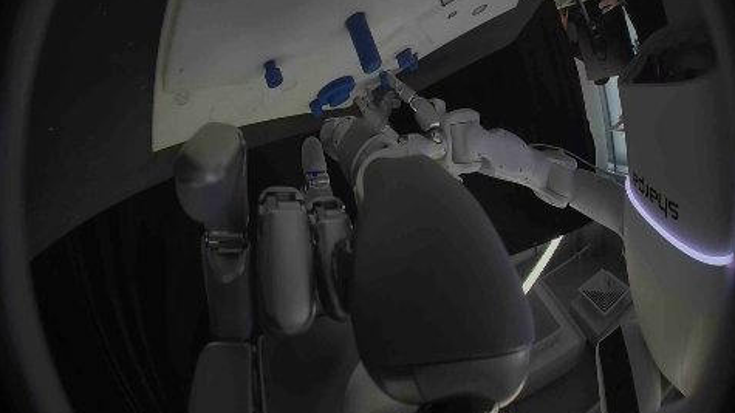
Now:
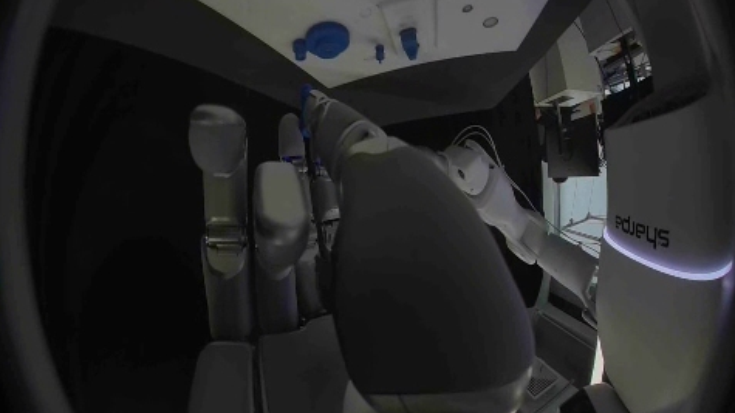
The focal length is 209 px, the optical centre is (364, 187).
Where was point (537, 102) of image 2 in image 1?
[561, 5]
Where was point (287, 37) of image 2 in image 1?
[303, 105]
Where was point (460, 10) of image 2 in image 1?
[446, 18]
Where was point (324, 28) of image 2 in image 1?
[331, 88]
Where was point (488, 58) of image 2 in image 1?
[489, 22]
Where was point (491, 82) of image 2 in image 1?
[500, 32]
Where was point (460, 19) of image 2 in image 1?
[448, 23]
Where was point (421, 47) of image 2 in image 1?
[419, 53]
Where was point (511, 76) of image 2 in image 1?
[519, 20]
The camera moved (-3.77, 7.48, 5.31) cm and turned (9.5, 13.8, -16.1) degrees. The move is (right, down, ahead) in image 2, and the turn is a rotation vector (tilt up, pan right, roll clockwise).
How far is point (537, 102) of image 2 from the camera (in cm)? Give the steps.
In image 1: (561, 5)
Lens distortion: too large to triangulate
Depth ≈ 119.7 cm
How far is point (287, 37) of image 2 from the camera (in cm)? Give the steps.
In image 1: (303, 105)
Lens distortion: too large to triangulate
Depth ≈ 24.2 cm
